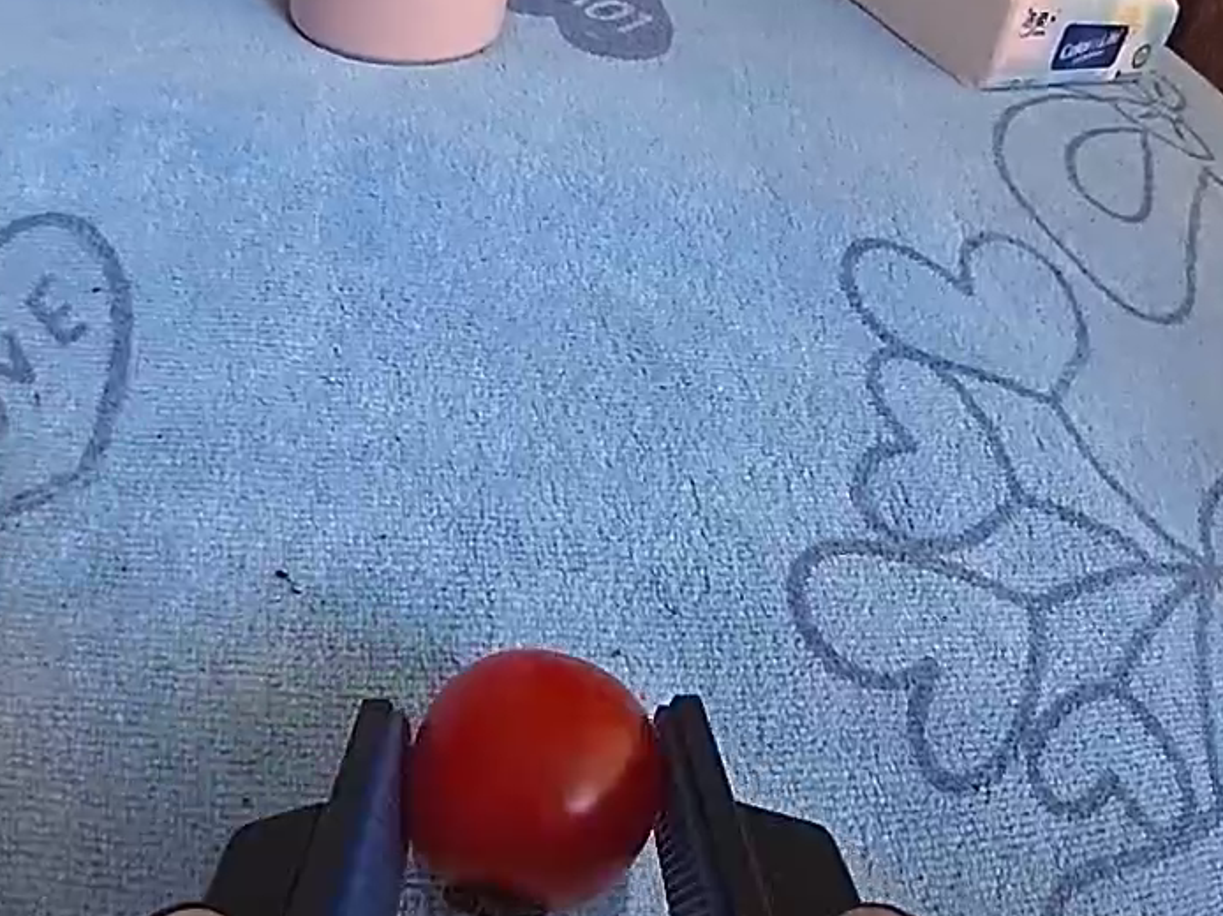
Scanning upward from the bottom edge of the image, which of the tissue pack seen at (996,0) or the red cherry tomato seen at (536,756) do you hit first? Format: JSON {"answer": "the red cherry tomato"}
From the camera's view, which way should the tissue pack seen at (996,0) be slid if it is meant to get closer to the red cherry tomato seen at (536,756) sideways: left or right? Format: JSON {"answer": "left"}
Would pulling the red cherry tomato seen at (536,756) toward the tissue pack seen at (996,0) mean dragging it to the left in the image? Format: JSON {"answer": "no"}
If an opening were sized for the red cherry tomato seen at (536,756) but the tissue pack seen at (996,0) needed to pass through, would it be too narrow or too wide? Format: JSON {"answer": "too narrow"}
